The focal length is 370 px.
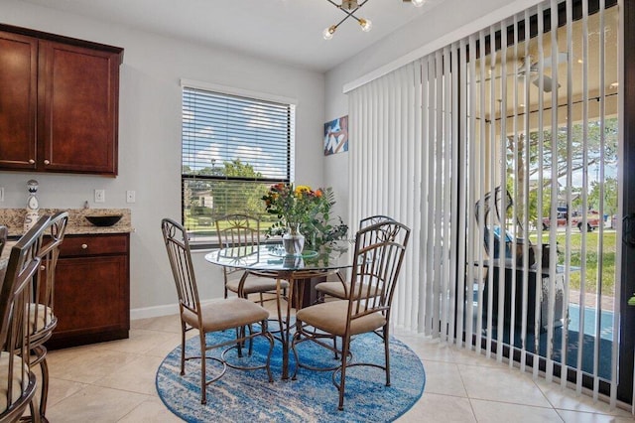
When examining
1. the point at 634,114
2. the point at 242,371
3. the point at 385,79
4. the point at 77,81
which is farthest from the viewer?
the point at 385,79

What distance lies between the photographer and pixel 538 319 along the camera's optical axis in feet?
7.73

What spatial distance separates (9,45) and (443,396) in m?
3.93

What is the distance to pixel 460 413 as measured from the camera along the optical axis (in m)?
1.99

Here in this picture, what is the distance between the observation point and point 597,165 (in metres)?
2.07

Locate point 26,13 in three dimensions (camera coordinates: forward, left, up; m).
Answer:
(3.10, 2.45, 1.67)

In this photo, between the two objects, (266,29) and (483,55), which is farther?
(266,29)

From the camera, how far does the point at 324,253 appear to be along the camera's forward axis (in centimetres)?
279

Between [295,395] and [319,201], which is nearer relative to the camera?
[295,395]

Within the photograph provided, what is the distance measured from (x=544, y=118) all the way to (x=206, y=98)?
316 cm

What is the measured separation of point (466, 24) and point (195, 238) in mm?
3175

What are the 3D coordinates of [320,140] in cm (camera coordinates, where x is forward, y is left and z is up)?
(465, -4, 90)

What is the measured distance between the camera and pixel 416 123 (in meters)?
3.24

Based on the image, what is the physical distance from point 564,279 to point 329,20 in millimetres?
2769

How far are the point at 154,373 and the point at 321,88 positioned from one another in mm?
3630

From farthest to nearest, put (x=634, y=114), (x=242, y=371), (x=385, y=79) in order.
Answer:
(x=385, y=79) → (x=242, y=371) → (x=634, y=114)

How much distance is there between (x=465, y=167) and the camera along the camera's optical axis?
2822 mm

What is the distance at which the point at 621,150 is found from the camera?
199 centimetres

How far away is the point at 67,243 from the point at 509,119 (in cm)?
334

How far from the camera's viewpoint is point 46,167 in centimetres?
295

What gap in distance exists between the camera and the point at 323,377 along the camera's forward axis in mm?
2393

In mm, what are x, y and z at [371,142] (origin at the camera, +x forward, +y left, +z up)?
(3789, -557, 710)
